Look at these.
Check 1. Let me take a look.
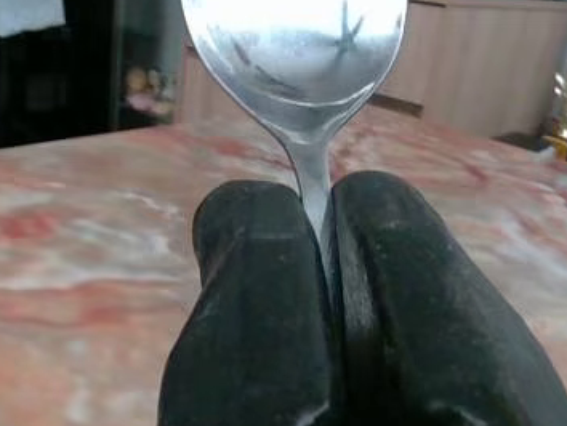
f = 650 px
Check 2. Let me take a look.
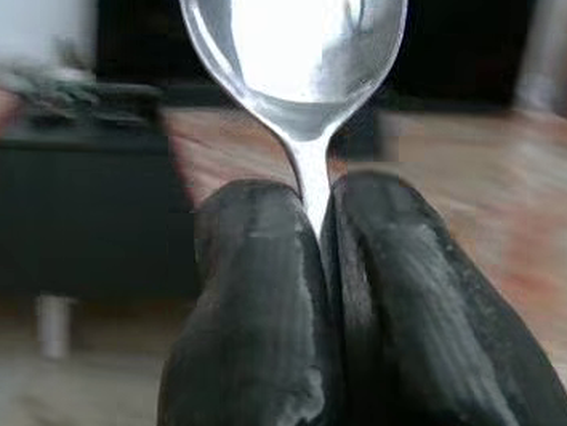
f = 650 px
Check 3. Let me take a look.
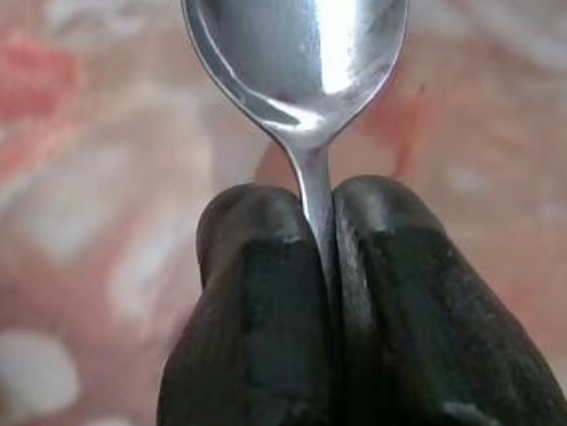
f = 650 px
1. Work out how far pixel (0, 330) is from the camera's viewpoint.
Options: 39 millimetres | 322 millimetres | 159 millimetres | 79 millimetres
159 millimetres
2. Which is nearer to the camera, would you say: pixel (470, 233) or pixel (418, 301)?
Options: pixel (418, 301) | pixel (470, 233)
pixel (418, 301)
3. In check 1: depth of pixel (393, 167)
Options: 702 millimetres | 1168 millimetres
702 millimetres
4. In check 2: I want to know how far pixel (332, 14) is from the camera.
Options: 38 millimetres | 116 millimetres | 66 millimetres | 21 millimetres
116 millimetres
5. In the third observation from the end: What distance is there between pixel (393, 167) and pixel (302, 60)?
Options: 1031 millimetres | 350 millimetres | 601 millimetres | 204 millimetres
601 millimetres
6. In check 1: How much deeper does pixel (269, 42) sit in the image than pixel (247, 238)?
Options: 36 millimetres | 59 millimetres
36 millimetres
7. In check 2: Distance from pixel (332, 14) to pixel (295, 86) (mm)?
15 millimetres
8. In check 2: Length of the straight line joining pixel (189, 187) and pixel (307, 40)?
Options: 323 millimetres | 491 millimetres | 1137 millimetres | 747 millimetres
491 millimetres
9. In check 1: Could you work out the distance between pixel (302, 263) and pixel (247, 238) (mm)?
8 millimetres
